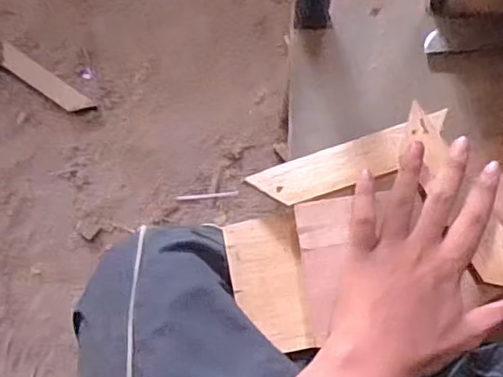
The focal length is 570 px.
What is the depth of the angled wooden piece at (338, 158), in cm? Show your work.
Opposite edges: (246, 182), (446, 114)
Physical size: about 16.6 cm
Apparent size = sqrt((446 - 246)^2 + (182 - 114)^2) = 211 px
Depth = focal length * physical size / apparent size = 570 * 16.6 / 211 = 44.8 cm
